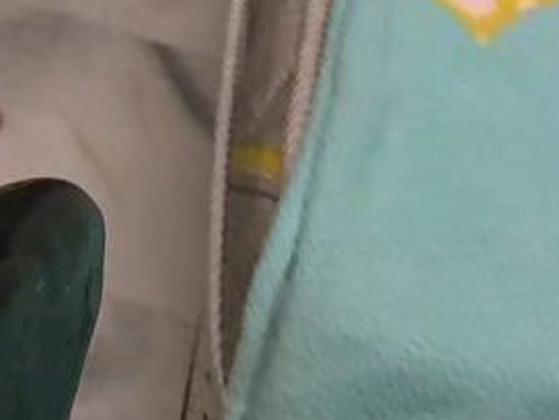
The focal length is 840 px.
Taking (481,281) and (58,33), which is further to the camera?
(58,33)

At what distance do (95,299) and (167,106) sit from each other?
0.77m

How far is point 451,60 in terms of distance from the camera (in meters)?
0.32

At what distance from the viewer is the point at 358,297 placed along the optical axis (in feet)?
0.81

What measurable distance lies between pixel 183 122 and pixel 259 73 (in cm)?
51.2

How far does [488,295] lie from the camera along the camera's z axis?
0.26m

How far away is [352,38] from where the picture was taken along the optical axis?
1.029 feet

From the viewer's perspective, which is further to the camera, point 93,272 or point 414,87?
point 414,87

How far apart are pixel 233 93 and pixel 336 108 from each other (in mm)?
88

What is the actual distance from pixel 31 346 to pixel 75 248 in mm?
16

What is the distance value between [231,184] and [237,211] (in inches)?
0.87

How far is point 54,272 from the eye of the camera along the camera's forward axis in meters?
0.08

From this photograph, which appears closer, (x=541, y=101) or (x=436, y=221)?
(x=436, y=221)

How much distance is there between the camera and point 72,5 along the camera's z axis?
0.93 meters

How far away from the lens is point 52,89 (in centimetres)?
86.0

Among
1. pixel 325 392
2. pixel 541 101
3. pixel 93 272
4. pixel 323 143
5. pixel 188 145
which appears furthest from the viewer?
pixel 188 145

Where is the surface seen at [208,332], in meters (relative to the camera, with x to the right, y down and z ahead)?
(-0.025, 0.044, 0.307)

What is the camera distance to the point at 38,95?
854 mm

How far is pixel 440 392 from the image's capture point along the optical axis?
9.55 inches

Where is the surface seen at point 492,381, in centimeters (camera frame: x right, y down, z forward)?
(6.3, 5.0, 24.3)

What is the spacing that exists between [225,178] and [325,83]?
64mm

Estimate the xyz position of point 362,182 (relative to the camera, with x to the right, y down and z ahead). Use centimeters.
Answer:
(2.8, -0.9, 27.3)

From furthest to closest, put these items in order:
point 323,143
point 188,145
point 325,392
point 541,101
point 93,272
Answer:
point 188,145, point 541,101, point 323,143, point 325,392, point 93,272
